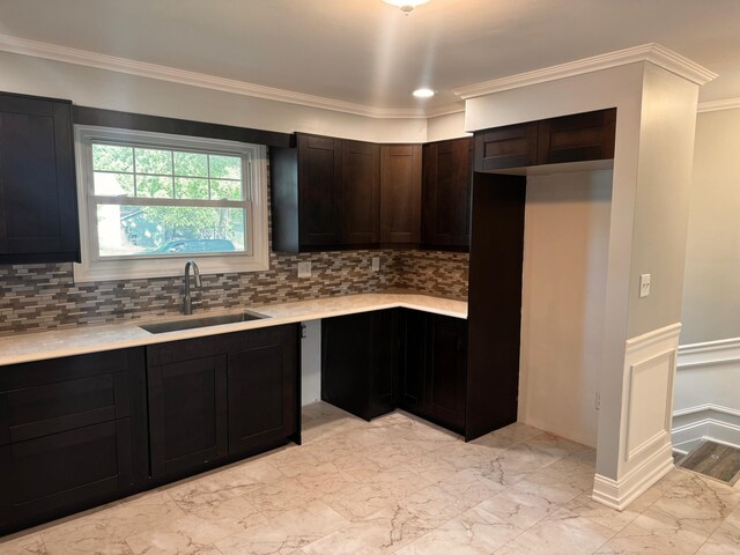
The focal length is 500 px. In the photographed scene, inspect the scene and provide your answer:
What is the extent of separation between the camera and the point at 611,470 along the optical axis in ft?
8.81

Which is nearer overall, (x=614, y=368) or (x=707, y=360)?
(x=614, y=368)

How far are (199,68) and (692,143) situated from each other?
2.88 m

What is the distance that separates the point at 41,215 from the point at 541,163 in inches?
106

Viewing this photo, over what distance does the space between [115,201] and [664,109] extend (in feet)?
10.3

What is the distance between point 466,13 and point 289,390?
234 cm

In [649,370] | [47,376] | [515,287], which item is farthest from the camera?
[515,287]

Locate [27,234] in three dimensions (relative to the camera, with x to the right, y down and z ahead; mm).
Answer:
(-1693, -214, 2477)

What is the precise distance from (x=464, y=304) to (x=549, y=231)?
2.61 ft

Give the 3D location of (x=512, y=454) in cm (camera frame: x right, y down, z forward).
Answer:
(92, 114, 323)

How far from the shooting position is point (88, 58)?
2645 millimetres

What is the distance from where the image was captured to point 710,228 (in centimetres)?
368

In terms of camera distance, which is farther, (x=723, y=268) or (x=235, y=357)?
(x=723, y=268)

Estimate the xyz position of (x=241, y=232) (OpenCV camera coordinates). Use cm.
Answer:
(-93, -32, 362)

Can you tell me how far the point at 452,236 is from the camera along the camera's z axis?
3605 mm

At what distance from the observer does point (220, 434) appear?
2.94 meters

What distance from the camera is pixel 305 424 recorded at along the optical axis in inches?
144

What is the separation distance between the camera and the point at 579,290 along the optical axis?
3387mm

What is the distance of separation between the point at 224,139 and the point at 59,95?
0.92 m

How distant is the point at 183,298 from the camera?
330 cm

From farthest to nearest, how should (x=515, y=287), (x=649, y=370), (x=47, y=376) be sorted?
(x=515, y=287)
(x=649, y=370)
(x=47, y=376)

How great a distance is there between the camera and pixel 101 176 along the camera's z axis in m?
3.01
